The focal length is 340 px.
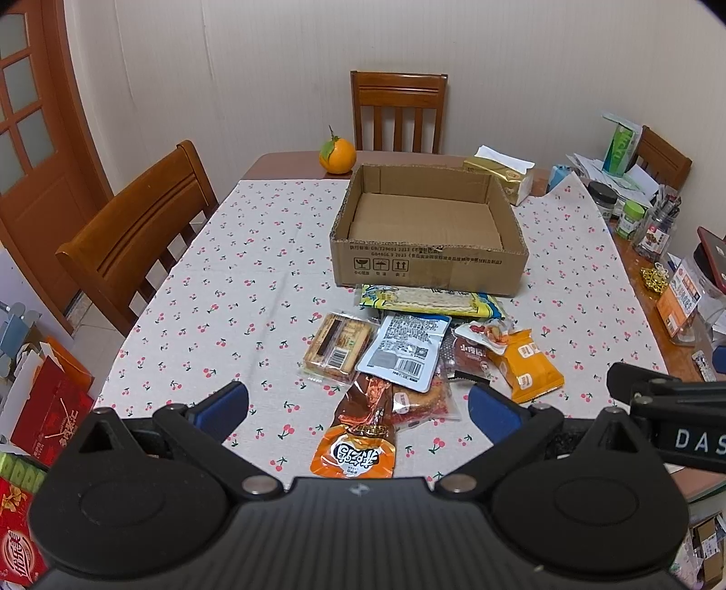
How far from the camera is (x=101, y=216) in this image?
1.434 ft

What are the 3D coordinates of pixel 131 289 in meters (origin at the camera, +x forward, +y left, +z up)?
(0.496, 0.400, 0.026)

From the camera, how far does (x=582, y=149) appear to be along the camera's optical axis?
1.236 m

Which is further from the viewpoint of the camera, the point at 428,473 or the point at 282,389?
the point at 282,389

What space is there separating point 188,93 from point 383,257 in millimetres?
1543

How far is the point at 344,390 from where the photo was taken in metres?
0.361

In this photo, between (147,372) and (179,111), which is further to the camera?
(179,111)

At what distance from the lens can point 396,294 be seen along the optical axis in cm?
41.4

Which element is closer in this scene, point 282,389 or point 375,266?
point 282,389

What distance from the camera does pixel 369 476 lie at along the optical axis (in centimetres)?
28.3

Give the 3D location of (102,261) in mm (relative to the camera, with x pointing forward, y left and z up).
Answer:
(433, 420, 71)

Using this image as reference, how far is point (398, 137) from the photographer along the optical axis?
4.318 feet

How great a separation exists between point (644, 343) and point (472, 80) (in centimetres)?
126.1

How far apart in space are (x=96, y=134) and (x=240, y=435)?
210.3 cm

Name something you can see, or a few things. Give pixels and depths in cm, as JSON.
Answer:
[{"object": "brown-orange pouch", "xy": [359, 431], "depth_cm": 30.7}, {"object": "long yellow-blue pack", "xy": [431, 302], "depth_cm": 40.5}, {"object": "orange packet", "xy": [527, 366], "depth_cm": 33.6}, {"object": "white pouch", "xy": [406, 352], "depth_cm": 35.6}, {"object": "tissue box", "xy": [504, 175], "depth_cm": 59.5}, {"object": "empty open cardboard box", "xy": [429, 263], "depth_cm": 42.1}]

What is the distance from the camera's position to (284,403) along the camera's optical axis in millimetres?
351

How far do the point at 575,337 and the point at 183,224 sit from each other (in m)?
0.743

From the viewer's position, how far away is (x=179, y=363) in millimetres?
385
